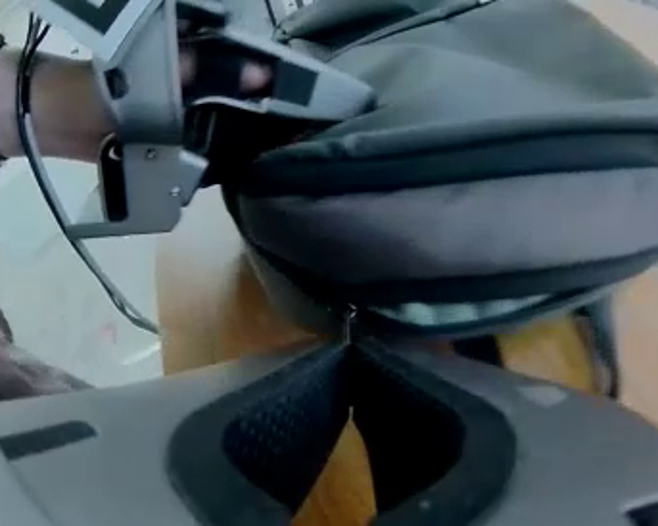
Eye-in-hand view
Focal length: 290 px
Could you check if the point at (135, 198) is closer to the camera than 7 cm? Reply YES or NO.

NO

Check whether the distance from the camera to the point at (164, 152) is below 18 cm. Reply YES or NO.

YES

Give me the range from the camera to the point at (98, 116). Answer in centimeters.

10.3 cm

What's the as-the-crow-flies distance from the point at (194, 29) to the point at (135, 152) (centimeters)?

6.0 cm

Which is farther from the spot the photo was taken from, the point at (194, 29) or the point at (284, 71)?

the point at (284, 71)

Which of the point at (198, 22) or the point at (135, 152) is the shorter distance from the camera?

the point at (198, 22)

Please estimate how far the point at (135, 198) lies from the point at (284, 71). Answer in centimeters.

9.7 cm

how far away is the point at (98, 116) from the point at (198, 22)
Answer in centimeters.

6.3 cm

